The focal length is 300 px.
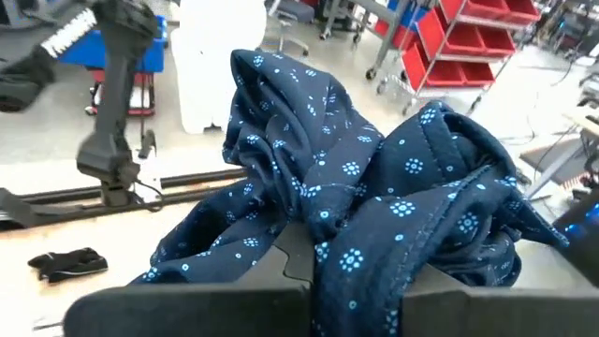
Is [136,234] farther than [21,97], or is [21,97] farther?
[136,234]

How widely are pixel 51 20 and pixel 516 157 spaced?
3.379 meters

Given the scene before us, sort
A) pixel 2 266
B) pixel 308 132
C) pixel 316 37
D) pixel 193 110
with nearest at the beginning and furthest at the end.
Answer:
pixel 308 132, pixel 2 266, pixel 193 110, pixel 316 37

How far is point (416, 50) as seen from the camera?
2.867m

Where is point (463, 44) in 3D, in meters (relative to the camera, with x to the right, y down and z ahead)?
(1.480, -1.147, 2.739)

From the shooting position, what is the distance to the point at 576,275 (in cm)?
191.6

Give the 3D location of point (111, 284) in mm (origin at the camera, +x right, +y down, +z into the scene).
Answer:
(-337, 202, 536)

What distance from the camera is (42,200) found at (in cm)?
60.5

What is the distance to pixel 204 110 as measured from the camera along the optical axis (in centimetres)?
192.3

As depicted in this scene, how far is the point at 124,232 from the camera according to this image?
2.013ft

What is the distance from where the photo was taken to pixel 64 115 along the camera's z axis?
6.111 feet

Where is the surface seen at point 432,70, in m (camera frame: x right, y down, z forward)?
(1.253, -0.950, 2.872)

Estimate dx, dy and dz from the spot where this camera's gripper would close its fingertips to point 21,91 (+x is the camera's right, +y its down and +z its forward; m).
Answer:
(-0.324, -0.107, 0.227)

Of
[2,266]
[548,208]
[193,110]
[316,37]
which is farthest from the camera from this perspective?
[316,37]

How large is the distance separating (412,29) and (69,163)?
309.6 centimetres

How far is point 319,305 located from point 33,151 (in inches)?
83.45

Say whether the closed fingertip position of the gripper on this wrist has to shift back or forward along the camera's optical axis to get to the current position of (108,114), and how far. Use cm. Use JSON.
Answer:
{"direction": "forward", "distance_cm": 43.0}

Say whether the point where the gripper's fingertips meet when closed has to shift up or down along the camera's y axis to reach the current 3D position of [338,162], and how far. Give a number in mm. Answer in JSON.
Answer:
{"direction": "up", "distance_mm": 21}

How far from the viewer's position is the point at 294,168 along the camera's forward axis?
11.1 centimetres

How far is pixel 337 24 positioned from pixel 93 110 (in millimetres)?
3329

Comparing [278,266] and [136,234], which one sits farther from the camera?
[136,234]

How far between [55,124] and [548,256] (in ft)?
10.566

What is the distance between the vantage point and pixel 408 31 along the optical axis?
2.970m

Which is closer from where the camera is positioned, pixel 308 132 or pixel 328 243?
pixel 328 243

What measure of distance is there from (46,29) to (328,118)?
0.443 meters

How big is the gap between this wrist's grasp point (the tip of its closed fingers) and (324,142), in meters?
0.029

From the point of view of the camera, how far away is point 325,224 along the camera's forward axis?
0.279 ft
